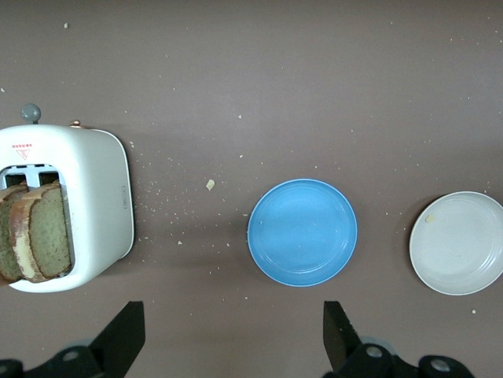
Is the gripper's right side, from the camera's view, the side facing the bread slice at (39, 239)?
No.
When handing tools across in bottom-to-top image order, which of the toaster at (77, 155) or the bread slice at (39, 239) passes over last?
The toaster.
If the arm jogs its gripper a bit to the left in the camera image, does that move it away from or toward the toaster at (77, 155)?
Toward.
